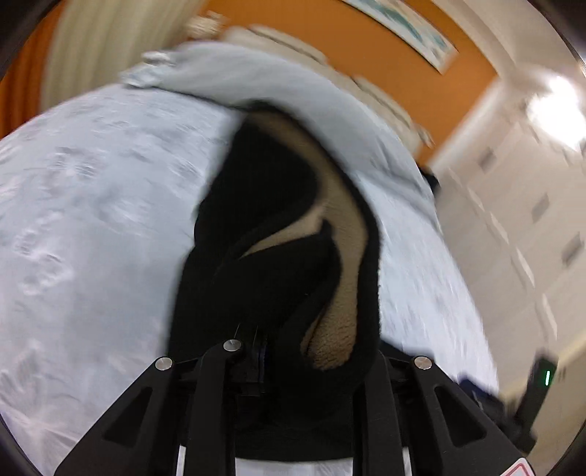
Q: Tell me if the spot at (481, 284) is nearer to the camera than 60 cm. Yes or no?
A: No.
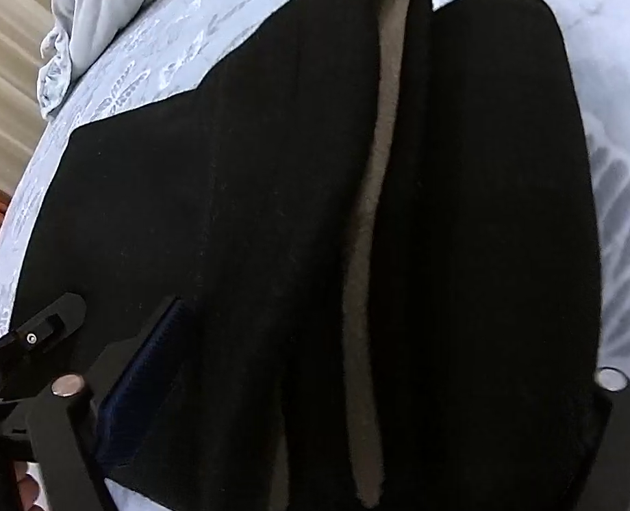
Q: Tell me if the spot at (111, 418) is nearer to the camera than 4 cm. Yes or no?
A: No.
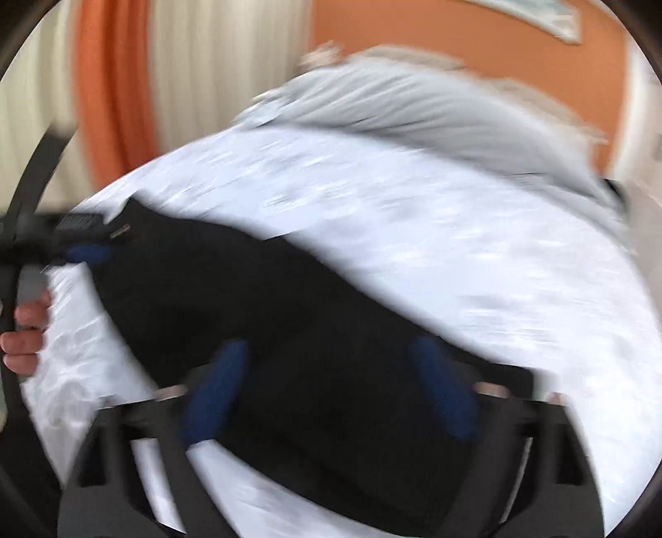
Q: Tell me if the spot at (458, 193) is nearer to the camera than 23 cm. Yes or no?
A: No.
